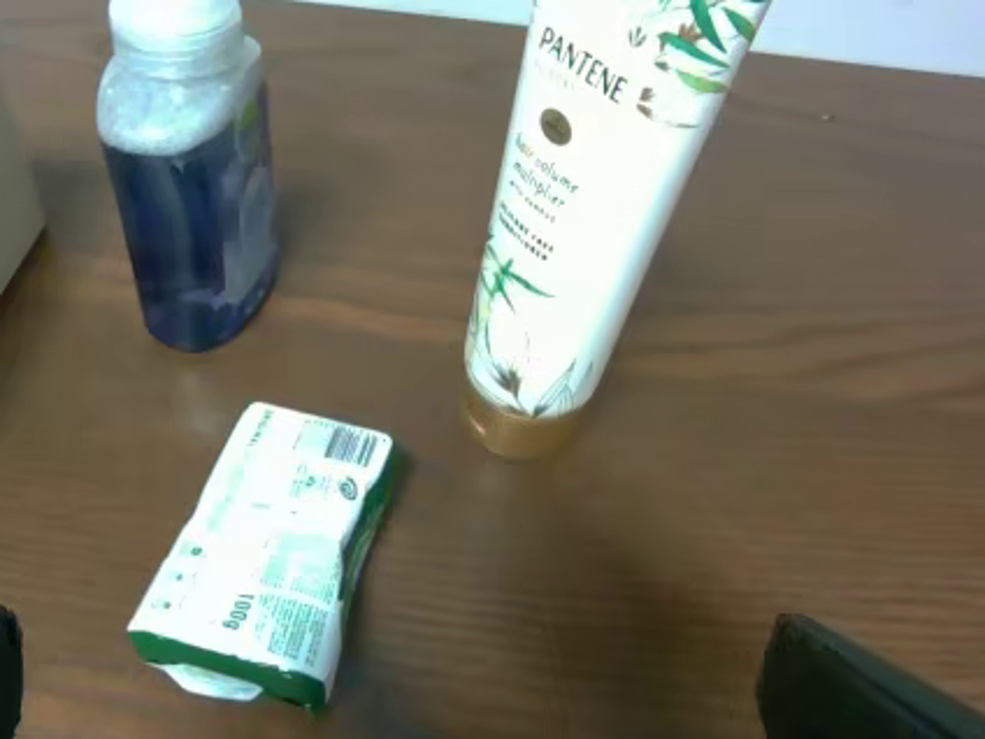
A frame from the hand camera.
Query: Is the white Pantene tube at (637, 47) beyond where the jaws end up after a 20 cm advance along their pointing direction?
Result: No
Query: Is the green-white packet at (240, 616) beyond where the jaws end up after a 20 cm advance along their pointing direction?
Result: No
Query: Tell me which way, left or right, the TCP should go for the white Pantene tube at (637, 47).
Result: right
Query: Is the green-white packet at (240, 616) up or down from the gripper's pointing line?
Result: down
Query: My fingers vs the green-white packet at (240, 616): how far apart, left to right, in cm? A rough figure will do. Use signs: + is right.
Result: -4
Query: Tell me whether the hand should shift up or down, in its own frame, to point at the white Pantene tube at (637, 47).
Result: up
